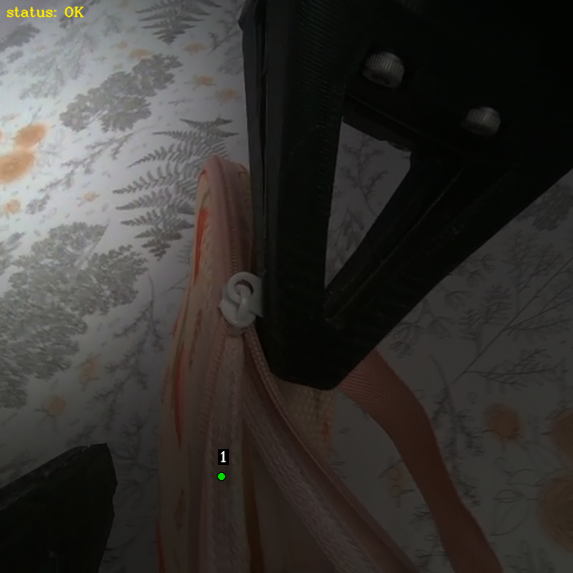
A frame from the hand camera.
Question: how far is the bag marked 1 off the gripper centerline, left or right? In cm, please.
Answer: left: 2.2

